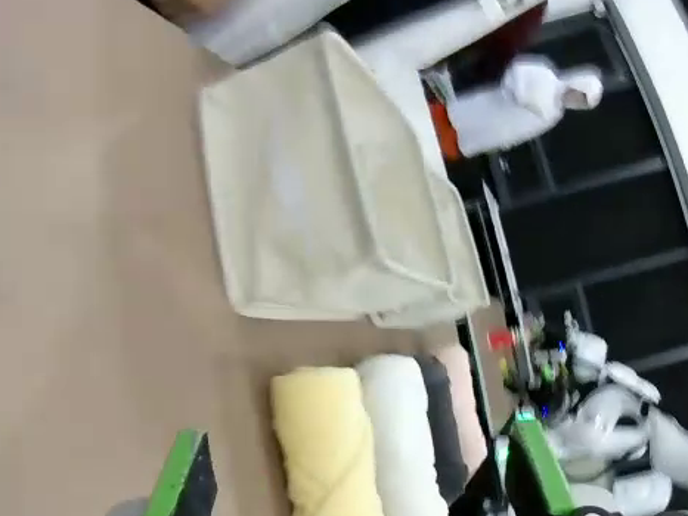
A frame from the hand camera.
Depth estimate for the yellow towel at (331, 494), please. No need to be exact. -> about 0.39 meters
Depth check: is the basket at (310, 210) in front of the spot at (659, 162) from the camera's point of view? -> yep
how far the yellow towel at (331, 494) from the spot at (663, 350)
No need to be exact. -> about 3.98 meters
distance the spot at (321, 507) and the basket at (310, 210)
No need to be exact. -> about 0.24 meters
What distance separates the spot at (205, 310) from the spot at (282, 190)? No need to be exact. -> about 0.11 meters
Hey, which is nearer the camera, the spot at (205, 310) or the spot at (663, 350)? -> the spot at (205, 310)
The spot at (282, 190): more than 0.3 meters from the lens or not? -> yep
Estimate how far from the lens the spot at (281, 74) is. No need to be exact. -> about 0.44 meters
